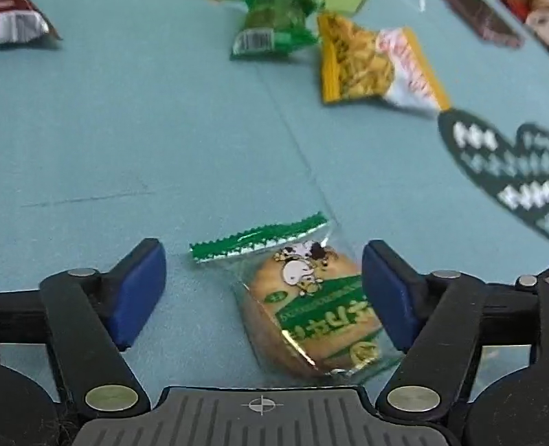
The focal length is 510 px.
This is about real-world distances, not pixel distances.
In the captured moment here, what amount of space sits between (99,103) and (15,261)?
8.9 centimetres

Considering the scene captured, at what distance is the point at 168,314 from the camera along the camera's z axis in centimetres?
17.5

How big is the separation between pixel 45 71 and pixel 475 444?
0.23 metres

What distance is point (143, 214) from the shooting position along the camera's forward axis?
0.20 metres

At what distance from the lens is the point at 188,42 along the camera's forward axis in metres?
0.27

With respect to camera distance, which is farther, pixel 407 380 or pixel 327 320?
pixel 327 320

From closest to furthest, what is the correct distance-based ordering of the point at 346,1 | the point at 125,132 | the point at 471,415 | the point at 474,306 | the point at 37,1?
the point at 471,415 → the point at 474,306 → the point at 125,132 → the point at 37,1 → the point at 346,1

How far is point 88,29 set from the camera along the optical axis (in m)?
0.24

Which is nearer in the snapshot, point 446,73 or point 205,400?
point 205,400

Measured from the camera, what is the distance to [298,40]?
27.3 centimetres

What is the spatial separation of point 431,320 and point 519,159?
28.3 centimetres

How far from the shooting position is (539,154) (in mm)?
341

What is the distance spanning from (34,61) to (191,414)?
21.1 centimetres

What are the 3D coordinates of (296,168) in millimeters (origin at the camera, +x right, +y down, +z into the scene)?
(10, -26, 240)

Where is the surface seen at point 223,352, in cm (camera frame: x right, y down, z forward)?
(-1.7, 4.5, 17.4)

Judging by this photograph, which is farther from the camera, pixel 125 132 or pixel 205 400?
pixel 125 132

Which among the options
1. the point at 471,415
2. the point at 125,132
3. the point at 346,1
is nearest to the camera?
the point at 471,415

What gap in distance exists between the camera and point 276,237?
0.20 metres

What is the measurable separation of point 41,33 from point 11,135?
58mm

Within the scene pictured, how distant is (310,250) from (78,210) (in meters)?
0.09

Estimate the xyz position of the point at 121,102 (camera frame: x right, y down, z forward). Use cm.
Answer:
(-7.1, -5.4, 22.4)

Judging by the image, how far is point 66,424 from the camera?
0.06 m

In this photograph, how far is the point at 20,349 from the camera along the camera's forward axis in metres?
0.14
